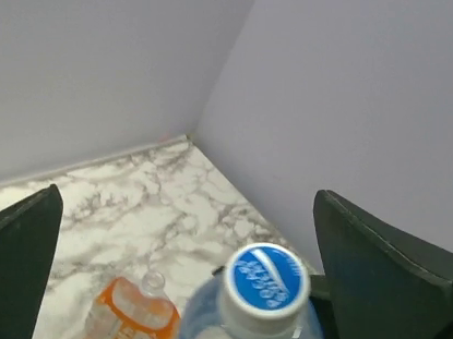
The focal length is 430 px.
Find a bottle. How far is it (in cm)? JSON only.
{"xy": [131, 325], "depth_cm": 52.7}
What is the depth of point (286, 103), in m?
0.926
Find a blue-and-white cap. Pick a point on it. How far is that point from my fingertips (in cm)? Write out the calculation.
Where the fingertips would meet: pixel (187, 199), depth ~ 14.9 cm
Blue-and-white cap: pixel (264, 292), depth ~ 14.8 cm
Ahead = object depth - fingertip depth = 14.8 - 14.9 = -0.1 cm
Right of the fingertips ~ 2.7 cm
Down from the fingertips ~ 3.2 cm
Distance = sqrt(ahead**2 + right**2 + down**2) = sqrt((-0.1)**2 + 2.7**2 + 3.2**2) = 4.2 cm
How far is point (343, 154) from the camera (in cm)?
85.6
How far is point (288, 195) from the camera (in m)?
0.969
